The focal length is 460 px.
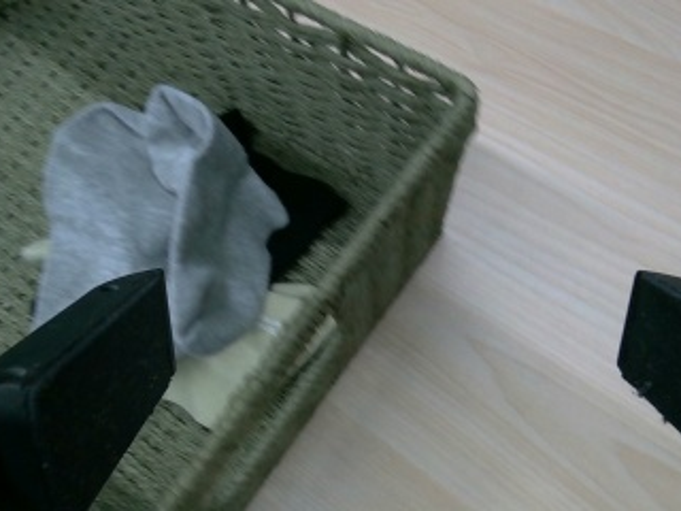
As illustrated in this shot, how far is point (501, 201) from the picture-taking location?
26.7 cm

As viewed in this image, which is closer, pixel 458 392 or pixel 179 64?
pixel 458 392

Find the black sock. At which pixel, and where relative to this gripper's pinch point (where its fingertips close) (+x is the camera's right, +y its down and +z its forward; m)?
[299,209], offset (-0.036, -0.032, 0.152)

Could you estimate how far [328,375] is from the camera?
0.215 meters

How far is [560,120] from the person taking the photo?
27.8 centimetres

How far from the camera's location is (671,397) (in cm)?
7.8

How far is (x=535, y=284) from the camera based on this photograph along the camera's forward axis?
25.0 cm

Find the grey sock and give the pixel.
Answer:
(154,228)

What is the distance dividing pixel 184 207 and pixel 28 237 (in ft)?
0.486

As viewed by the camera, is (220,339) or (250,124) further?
(250,124)

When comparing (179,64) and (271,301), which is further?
(179,64)

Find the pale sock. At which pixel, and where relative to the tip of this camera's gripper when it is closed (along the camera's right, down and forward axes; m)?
[213,384], offset (-0.076, 0.059, 0.123)

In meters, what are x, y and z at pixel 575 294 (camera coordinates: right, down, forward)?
(0.127, 0.021, 0.245)

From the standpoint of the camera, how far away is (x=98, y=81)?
0.327 m

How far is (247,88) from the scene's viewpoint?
26.7cm

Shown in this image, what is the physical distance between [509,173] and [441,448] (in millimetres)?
159

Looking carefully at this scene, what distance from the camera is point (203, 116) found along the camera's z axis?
22.2 cm

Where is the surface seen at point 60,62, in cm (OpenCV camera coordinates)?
(-20.1, -13.8, 33.6)

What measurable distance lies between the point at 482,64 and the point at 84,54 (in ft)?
0.918

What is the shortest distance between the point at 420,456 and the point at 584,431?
8.2 cm
